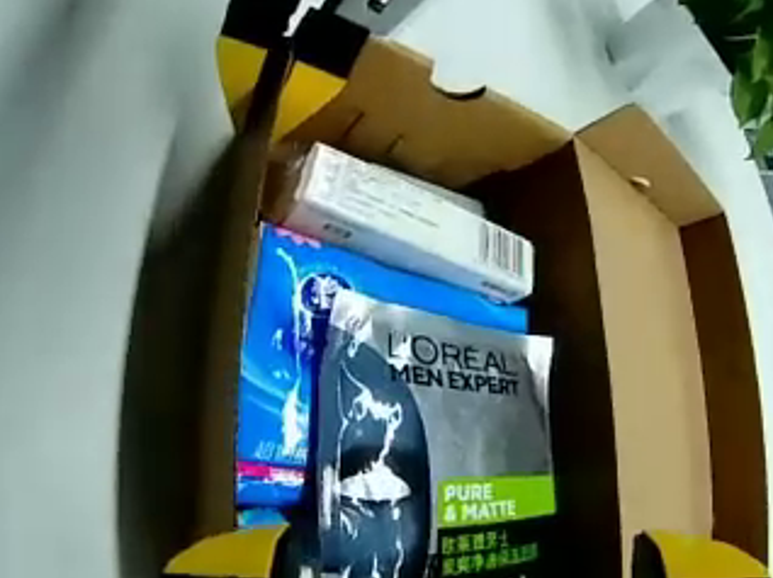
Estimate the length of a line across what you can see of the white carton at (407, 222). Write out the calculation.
True size: about 3.8 cm
Opposite edges: (392, 265), (422, 182)
Size in pixels = sqrt((422 - 392)^2 + (265 - 182)^2) = 88 px
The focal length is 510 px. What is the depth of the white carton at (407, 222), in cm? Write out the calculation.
Depth = focal length * true size / size in pixels = 510 * 3.8 / 88 = 22.0 cm
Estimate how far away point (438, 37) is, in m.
0.371
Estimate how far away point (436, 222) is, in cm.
21.7
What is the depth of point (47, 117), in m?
0.178
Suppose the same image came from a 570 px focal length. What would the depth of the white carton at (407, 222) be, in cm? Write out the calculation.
Depth = focal length * true size / size in pixels = 570 * 3.8 / 88 = 24.6 cm
